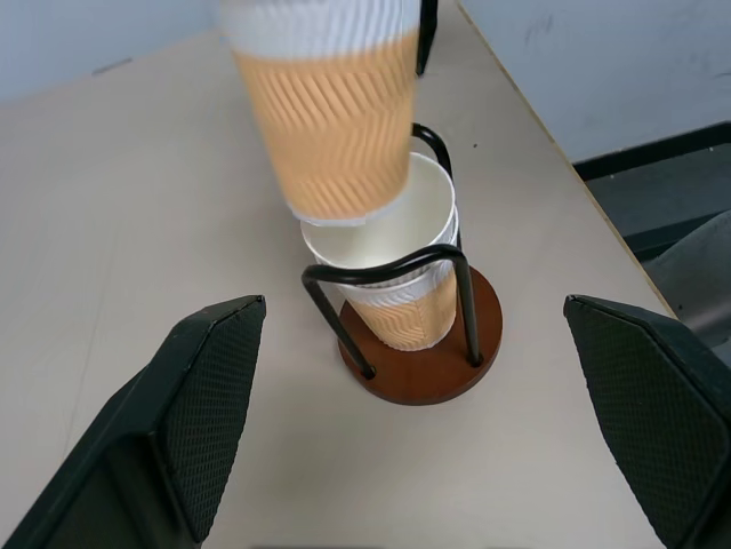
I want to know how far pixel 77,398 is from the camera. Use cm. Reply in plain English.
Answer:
Pixel 77,398 sits about 32.5cm away.
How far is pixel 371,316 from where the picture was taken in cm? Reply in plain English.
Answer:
It's 23.0cm away.
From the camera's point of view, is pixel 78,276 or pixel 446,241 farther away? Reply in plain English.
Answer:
The farther one is pixel 78,276.
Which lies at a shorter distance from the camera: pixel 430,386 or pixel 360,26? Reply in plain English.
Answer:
Looks like pixel 360,26.
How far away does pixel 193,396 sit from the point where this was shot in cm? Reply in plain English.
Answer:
About 6.8cm.
